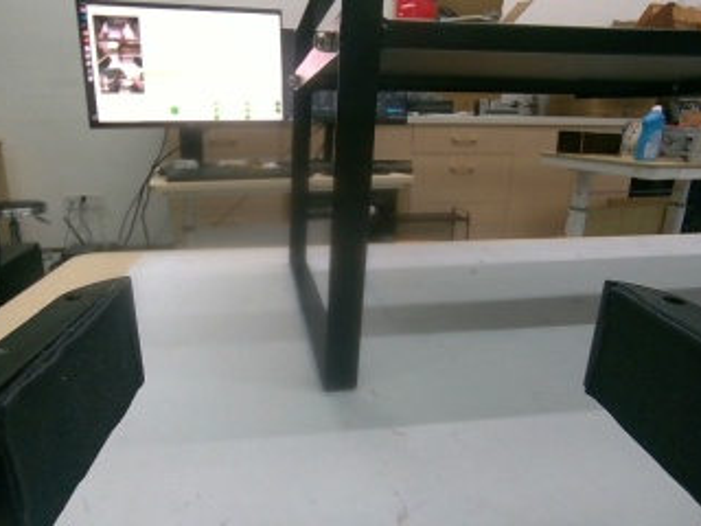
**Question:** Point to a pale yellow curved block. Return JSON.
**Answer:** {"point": null}

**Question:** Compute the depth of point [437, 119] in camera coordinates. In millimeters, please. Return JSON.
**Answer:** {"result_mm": 2308}

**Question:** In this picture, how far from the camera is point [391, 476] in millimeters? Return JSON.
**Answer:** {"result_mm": 301}

